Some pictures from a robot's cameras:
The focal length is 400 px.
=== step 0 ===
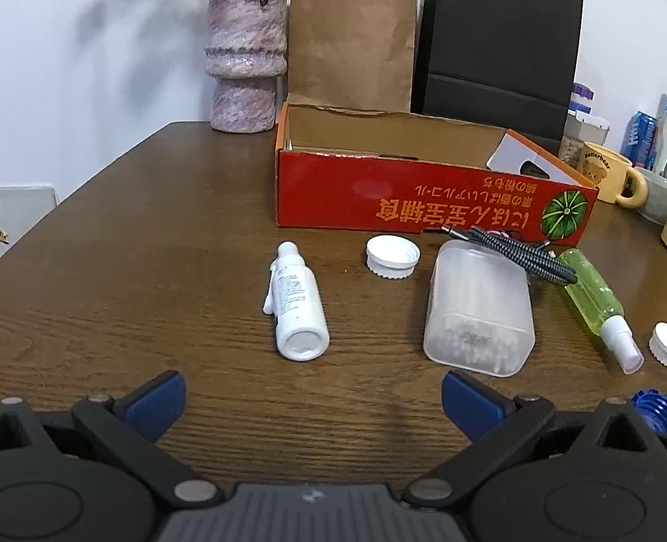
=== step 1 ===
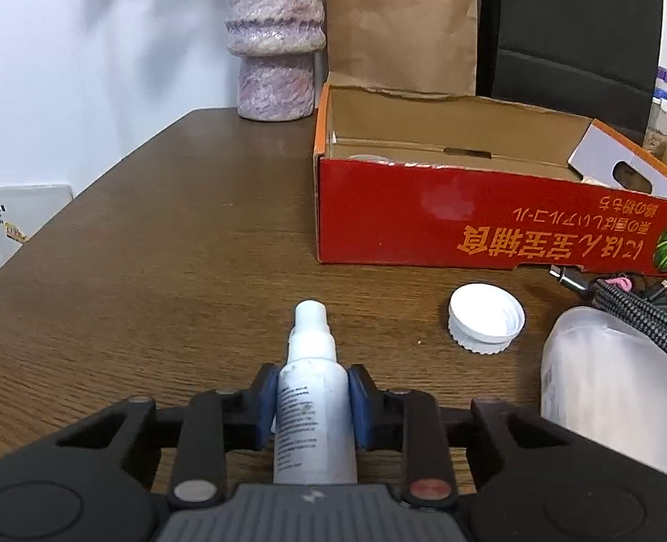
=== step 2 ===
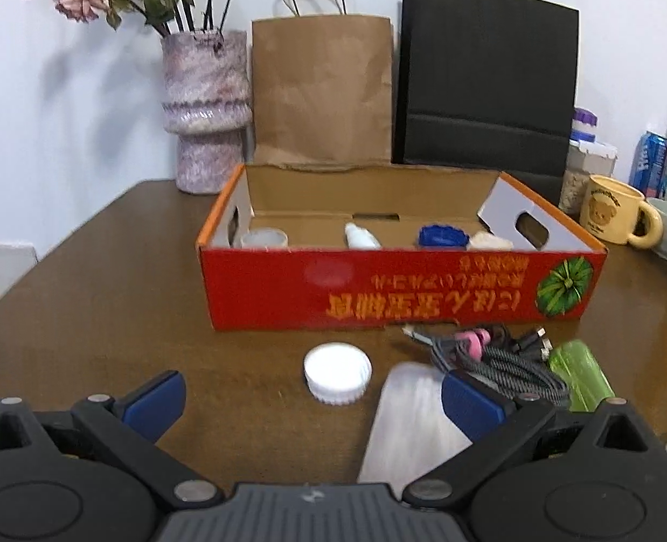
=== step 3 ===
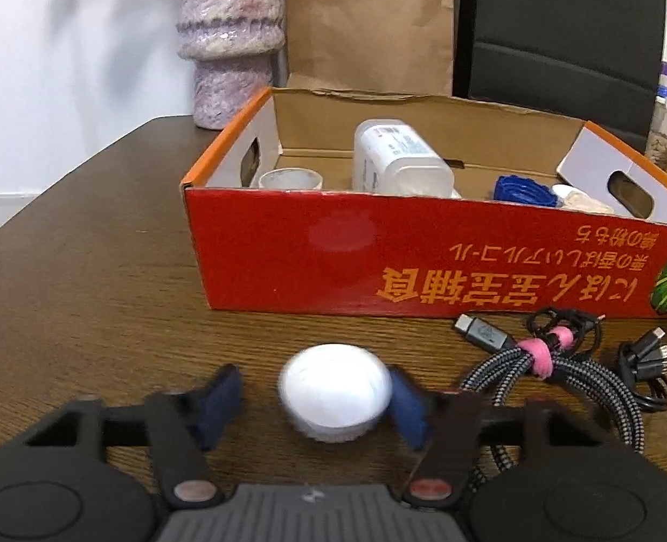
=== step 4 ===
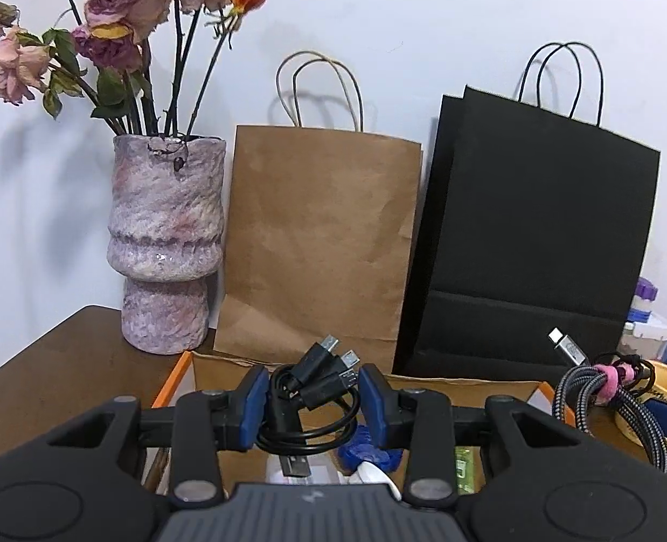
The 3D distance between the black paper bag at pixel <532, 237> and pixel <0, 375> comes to 56.5 cm.
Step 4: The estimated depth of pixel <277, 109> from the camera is 44.6 cm.
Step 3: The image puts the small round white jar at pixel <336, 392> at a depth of 13.3 cm.
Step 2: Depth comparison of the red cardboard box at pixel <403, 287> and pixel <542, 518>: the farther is the red cardboard box at pixel <403, 287>.
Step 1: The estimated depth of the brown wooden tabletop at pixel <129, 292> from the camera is 22.3 cm.
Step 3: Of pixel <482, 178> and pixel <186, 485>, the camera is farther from pixel <482, 178>.
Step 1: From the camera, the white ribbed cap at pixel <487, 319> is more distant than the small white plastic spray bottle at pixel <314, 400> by 6.4 cm.
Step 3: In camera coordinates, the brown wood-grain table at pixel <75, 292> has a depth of 21.0 cm.
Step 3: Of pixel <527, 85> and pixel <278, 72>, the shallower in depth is pixel <527, 85>.
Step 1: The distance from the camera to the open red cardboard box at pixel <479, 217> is 22.5 cm.
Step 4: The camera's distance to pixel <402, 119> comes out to 44.2 cm.
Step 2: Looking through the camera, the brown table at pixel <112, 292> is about 33.0 cm away.
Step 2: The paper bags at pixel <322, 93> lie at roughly 53.3 cm from the camera.
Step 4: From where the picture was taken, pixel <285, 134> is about 41.1 cm away.
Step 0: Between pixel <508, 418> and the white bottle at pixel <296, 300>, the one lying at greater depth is the white bottle at pixel <296, 300>.
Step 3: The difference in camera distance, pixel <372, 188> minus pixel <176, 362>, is 6.0 cm.
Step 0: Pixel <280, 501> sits 5.6 cm from the camera.
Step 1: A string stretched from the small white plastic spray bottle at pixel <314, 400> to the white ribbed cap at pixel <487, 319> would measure 10.6 cm.
